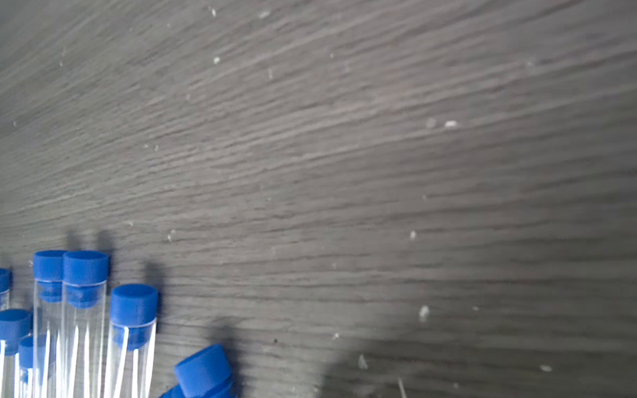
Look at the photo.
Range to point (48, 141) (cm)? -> About 18.2 centimeters from the camera.
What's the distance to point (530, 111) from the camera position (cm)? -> Depth: 7.3 centimeters.
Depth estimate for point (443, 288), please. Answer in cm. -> Somewhere near 8.1 centimeters.
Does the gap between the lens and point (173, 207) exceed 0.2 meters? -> no
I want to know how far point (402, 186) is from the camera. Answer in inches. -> Looks like 3.4 inches.
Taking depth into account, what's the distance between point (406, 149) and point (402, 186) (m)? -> I get 0.008 meters.
